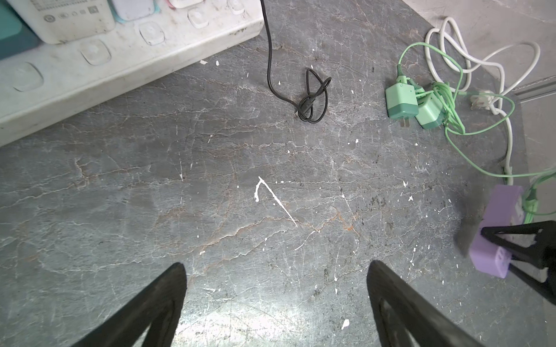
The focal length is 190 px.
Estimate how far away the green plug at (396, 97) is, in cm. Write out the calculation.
Physical size ≈ 4.4 cm
Edge pixels: (386, 100), (415, 94)
Size in pixels = √((415 - 386)² + (100 - 94)²) = 30 px
Depth = focal length · physical size / size in pixels = 190 · 4.4 / 30 = 27.9 cm
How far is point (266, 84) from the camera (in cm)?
22.9
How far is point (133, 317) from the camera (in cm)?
6.2
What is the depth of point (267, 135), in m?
0.221
